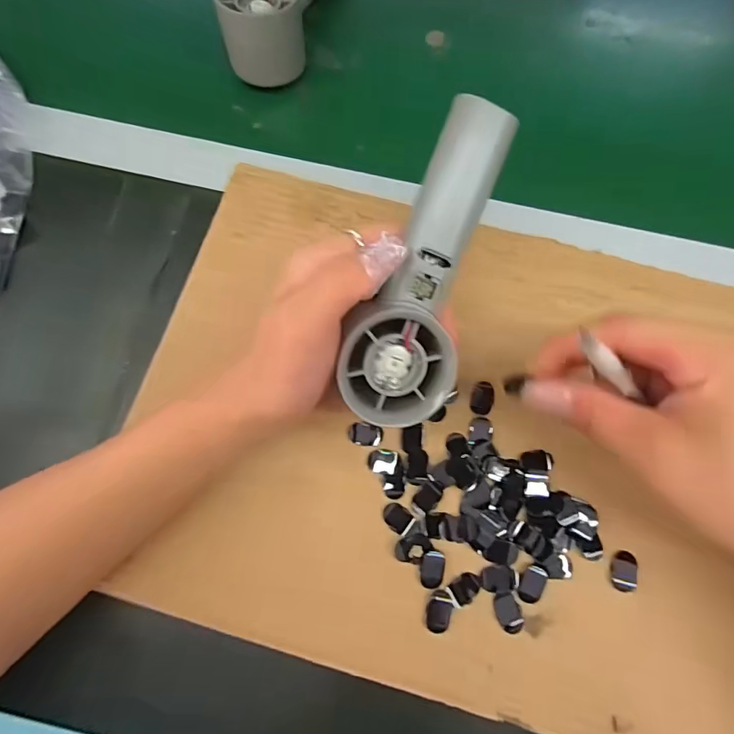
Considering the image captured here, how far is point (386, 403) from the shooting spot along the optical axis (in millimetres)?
239

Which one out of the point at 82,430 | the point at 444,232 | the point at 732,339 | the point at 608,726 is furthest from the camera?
the point at 82,430

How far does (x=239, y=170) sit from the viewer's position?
1.062 ft

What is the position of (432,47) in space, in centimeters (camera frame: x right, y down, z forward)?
(5.3, -25.6, 35.8)

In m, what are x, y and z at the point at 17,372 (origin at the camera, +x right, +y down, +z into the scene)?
(-0.213, 0.001, 0.319)

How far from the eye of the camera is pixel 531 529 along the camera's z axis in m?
0.269

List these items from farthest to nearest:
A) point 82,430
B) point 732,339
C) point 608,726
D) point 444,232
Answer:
point 82,430
point 608,726
point 444,232
point 732,339

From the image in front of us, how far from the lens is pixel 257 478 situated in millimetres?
293

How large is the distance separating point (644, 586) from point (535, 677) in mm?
76

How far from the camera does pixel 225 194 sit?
321 mm

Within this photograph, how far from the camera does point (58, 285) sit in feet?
1.068

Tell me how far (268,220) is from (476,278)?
0.142 m

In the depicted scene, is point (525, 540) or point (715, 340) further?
point (525, 540)

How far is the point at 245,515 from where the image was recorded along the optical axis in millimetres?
293

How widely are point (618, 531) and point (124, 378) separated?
30.1 centimetres

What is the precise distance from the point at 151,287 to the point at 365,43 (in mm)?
239

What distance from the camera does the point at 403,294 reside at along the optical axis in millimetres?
230

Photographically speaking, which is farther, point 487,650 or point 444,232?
point 487,650

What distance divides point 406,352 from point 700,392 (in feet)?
0.410

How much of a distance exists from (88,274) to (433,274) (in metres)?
0.231

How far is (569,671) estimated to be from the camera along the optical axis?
0.258 metres

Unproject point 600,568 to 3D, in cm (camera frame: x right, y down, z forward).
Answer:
(12.9, 10.9, 26.5)

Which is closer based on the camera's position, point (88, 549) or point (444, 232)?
point (444, 232)
